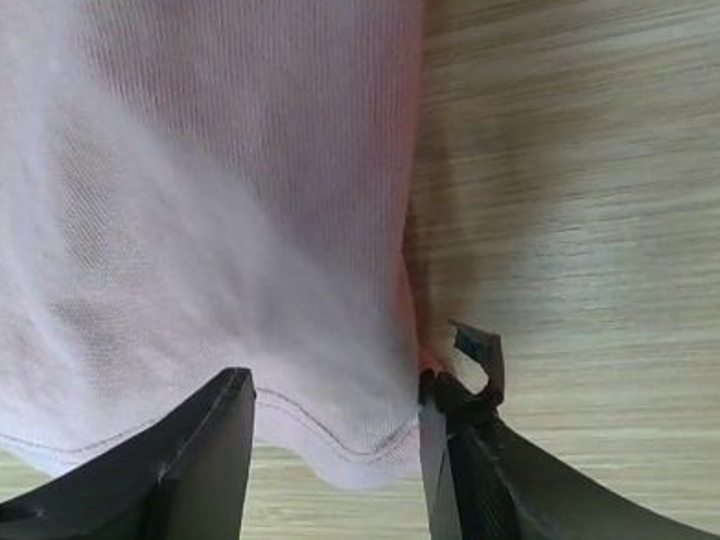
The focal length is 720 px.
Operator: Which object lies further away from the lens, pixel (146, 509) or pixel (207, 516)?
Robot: pixel (207, 516)
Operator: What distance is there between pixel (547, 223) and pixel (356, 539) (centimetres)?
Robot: 14.3
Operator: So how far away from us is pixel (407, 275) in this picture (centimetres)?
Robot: 14.1
